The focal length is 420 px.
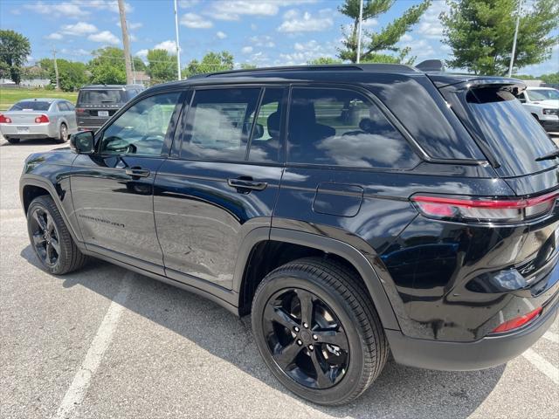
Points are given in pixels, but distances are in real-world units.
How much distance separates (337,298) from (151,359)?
1.44 meters

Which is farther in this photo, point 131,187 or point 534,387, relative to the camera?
point 131,187

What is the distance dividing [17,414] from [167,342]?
3.14 ft

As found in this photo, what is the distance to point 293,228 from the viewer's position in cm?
224

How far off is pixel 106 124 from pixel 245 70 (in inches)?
53.1

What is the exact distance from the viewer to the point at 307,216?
85.6 inches

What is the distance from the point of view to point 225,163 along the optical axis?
2629 millimetres

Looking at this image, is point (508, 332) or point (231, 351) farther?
point (231, 351)

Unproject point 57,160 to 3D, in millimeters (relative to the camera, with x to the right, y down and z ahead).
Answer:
(-2017, -448, 3805)

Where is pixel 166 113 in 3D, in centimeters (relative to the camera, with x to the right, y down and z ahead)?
(-83, -70, 308)

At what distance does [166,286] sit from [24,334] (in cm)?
117

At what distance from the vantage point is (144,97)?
324 centimetres

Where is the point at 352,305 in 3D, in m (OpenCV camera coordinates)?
(0.37, 0.48, 2.11)

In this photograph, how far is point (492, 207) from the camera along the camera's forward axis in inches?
70.3

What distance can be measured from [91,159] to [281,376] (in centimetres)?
234

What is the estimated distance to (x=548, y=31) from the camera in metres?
24.1

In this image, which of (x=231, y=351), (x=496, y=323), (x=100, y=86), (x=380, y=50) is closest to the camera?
(x=496, y=323)

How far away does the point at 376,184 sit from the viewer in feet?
6.56

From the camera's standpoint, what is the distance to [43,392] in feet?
8.15

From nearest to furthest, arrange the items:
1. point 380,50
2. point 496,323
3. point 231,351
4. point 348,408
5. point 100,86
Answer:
point 496,323, point 348,408, point 231,351, point 100,86, point 380,50

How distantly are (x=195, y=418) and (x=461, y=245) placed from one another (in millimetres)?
1658

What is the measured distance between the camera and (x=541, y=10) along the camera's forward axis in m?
23.7
